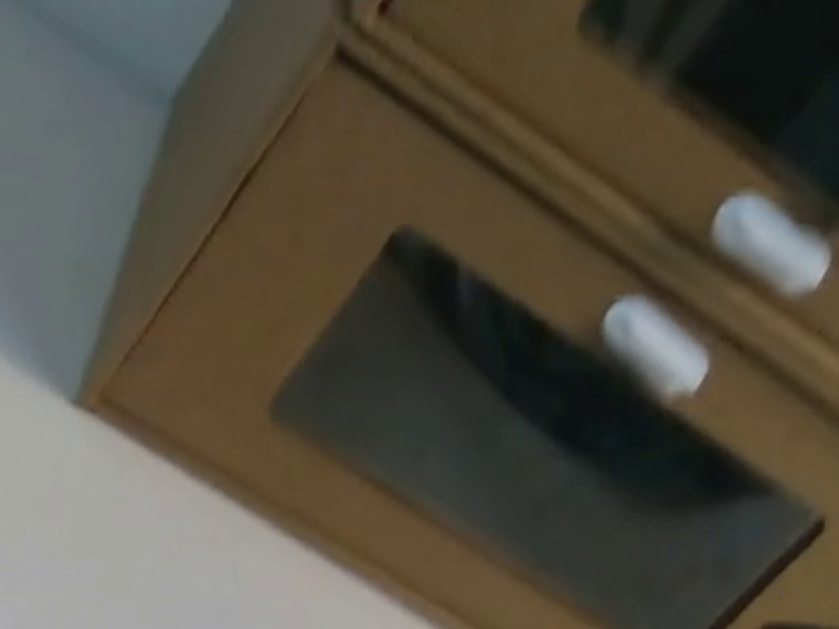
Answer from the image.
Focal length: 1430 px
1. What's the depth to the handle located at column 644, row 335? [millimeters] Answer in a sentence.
Seen from the camera, the handle located at column 644, row 335 lies at a depth of 403 mm.
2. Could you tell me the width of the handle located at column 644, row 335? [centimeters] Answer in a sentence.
The width of the handle located at column 644, row 335 is 1.8 cm.
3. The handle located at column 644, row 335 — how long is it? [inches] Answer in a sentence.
The longest visible dimension of the handle located at column 644, row 335 is 1.4 in.
